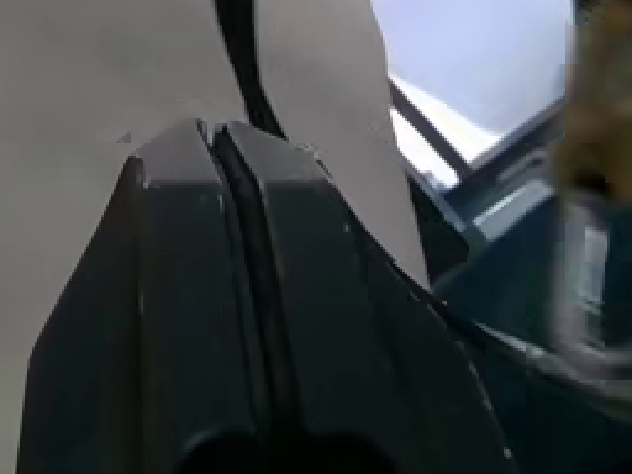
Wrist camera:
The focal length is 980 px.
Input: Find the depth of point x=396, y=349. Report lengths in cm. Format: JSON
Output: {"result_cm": 7.0}
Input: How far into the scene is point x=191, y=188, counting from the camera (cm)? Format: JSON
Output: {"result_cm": 7.8}
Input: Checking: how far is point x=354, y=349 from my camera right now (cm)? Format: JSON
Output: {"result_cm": 6.8}
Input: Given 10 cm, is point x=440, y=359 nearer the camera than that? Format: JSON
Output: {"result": true}
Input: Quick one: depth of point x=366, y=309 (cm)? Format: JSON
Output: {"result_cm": 7.1}
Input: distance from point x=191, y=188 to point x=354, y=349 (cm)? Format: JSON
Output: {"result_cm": 1.9}
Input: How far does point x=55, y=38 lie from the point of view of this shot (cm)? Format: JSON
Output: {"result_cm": 27.6}
